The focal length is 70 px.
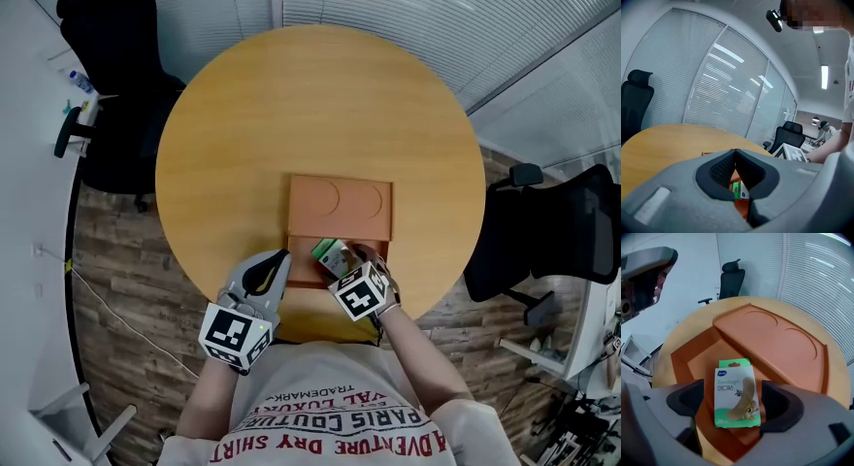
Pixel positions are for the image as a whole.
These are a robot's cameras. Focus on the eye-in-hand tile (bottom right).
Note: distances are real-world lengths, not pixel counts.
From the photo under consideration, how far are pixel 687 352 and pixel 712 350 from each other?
64mm

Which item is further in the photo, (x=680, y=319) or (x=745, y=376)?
(x=680, y=319)

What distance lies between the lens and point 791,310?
0.389 m

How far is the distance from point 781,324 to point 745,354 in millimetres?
112

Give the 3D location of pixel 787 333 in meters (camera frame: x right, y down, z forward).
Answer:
(0.106, -0.033, 0.127)

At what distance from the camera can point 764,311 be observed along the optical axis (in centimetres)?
17.6

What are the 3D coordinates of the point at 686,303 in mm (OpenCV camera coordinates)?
(-1026, -937, 1038)

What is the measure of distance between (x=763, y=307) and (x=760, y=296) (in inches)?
23.81

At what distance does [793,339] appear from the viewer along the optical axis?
11.8 centimetres

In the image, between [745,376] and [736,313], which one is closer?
[745,376]

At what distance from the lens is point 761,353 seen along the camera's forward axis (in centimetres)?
10.4

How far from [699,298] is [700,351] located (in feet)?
5.309

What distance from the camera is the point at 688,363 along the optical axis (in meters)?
0.158

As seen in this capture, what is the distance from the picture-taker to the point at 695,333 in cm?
22.9

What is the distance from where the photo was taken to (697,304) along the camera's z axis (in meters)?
1.200

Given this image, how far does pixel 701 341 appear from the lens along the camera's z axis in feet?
0.501

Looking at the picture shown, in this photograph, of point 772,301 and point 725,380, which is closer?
point 725,380
